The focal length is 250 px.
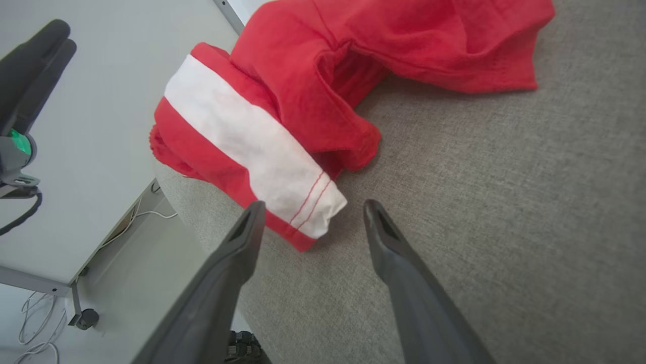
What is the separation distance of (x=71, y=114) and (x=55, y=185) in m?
0.228

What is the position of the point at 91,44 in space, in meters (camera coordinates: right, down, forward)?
(-0.670, -0.397, 0.681)

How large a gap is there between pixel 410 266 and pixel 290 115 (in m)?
0.097

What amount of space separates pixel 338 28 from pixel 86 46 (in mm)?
922

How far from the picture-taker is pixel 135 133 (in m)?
0.827

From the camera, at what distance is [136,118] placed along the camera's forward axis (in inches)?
32.11

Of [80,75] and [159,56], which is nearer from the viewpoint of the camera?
[80,75]

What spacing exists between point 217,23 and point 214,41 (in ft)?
0.224

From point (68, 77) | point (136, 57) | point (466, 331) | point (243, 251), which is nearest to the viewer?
point (466, 331)

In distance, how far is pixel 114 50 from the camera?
0.721 meters

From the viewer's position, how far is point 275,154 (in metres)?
0.127

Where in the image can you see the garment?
[313, 90]

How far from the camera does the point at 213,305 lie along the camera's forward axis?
0.063 metres

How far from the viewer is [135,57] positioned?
0.760 metres

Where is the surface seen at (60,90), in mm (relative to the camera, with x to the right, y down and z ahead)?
(-746, -257, 664)

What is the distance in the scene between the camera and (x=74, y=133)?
0.720 m

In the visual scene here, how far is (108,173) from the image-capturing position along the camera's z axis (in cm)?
81.1

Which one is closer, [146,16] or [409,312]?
[409,312]
